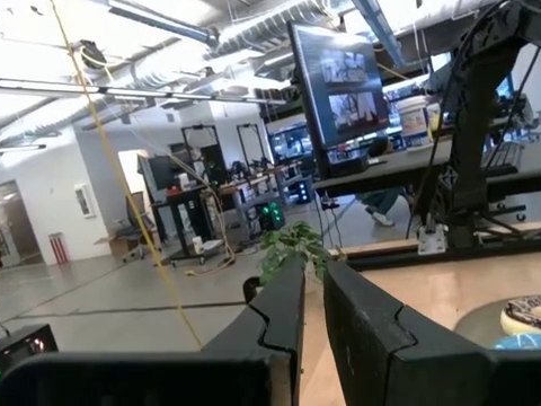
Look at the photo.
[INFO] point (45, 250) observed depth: 6.0 metres.
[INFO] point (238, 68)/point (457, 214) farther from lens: Point (238, 68).
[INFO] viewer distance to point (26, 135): 5.6 metres.
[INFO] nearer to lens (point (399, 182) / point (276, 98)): Point (399, 182).
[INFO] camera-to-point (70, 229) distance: 5.9 metres.
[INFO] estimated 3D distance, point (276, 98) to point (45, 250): 4.5 metres.
